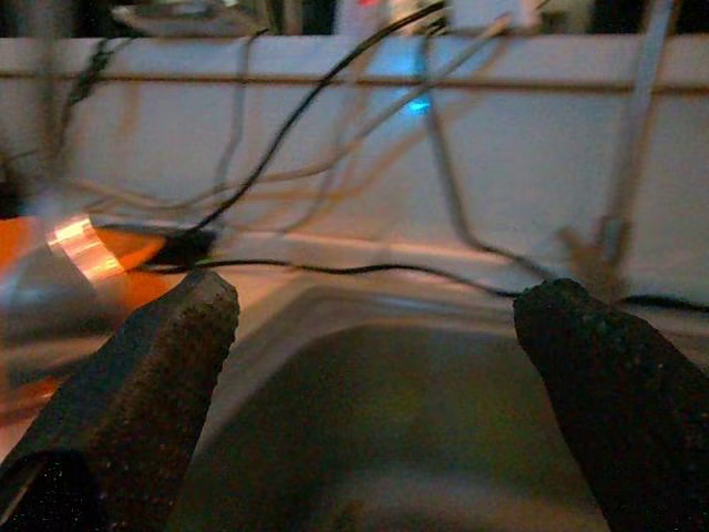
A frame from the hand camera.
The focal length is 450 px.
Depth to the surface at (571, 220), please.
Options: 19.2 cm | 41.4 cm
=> 41.4 cm
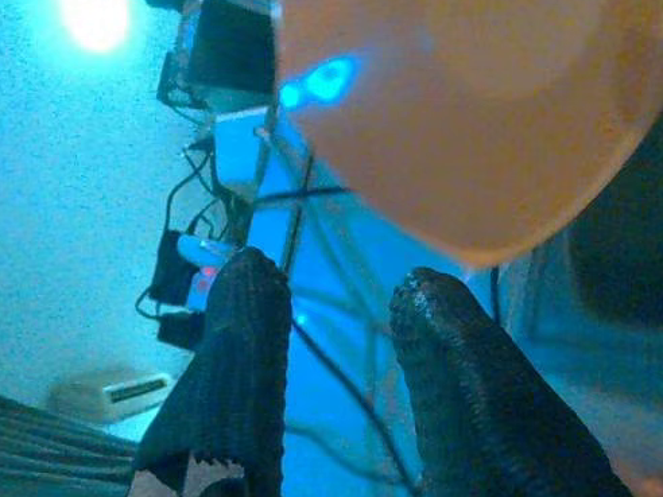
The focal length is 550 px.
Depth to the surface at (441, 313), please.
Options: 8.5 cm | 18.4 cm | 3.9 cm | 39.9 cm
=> 8.5 cm
